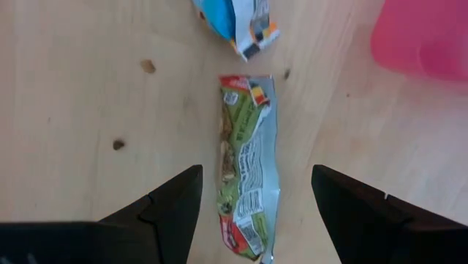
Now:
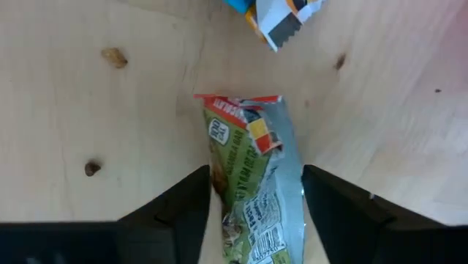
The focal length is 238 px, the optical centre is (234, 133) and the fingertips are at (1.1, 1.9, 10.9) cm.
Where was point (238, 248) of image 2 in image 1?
[230, 191]
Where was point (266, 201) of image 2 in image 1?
[253, 160]
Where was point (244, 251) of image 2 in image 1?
[234, 197]
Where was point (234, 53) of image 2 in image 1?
[222, 67]
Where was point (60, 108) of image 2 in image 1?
[105, 97]
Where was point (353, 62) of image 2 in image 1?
[295, 75]
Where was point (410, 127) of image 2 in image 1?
[336, 120]
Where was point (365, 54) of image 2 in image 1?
[302, 69]
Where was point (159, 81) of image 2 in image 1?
[174, 83]
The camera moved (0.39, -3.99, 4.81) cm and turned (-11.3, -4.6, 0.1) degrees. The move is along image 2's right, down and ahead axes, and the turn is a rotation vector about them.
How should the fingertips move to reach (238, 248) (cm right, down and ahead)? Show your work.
In image 1: (230, 191)
Lens distortion: small
Corrected for the turn = (230, 191) rotated by (11.3, 4.6, -0.1) degrees = (249, 143)
Parallax in y = 143 − 248 = -105 px
Pixels from centre = 143 − 133 = 10 px
Depth = (focal length × move down − pixels from centre × move ahead) ÷ parallax = (238 × (-3.99) − 10 × 4.81) ÷ (-105) = (-949.62 − 48.1) ÷ (-105) = -997.72 ÷ (-105) = 9.5 cm
Right of the camera = (x − centre x) × depth ÷ focal length = (238 − 234) × 9.5 ÷ 238 = 0.2 cm
Down from the camera = (y − centre y) × depth ÷ focal length = (248 − 133) × 9.5 ÷ 238 = 4.6 cm
Offset = (right, down, depth) − fingertips = (0.2, 4.6, 9.5) − (1.1, 1.9, 10.9) = (-0.9, 2.7, -1.4) cm
Would the fingertips close on that exact spot? no
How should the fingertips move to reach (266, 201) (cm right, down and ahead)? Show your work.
In image 1: (253, 160)
Lens distortion: small
Corrected for the turn = (253, 160) rotated by (11.3, 4.6, -0.1) degrees = (272, 113)
Parallax in y = 113 − 201 = -88 px
Pixels from centre = 113 − 133 = -20 px
Depth = (focal length × move down − pixels from centre × move ahead) ÷ parallax = (238 × (-3.99) − (-20) × 4.81) ÷ (-88) = (-949.62 − (-96.2)) ÷ (-88) = -853.42 ÷ (-88) = 9.7 cm
Right of the camera = (x − centre x) × depth ÷ focal length = (266 − 234) × 9.7 ÷ 238 = 1.3 cm
Down from the camera = (y − centre y) × depth ÷ focal length = (201 − 133) × 9.7 ÷ 238 = 2.8 cm
Offset = (right, down, depth) − fingertips = (1.3, 2.8, 9.7) − (1.1, 1.9, 10.9) = (0.2, 0.9, -1.2) cm
Would the fingertips close on that exact spot? yes
